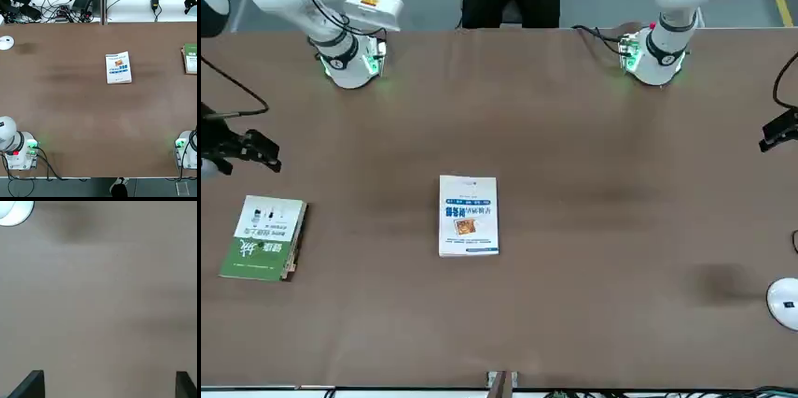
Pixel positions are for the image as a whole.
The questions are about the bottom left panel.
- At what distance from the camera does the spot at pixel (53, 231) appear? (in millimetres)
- Its depth is about 583 mm.
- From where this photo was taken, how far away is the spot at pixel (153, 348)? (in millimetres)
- About 604 mm.
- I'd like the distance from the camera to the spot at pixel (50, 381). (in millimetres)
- Estimated at 648 mm.
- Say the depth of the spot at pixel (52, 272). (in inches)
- It's roughly 23.6 in from the lens.
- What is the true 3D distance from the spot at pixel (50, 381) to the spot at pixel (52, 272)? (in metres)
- They're about 0.309 m apart.
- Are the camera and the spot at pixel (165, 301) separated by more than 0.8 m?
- no
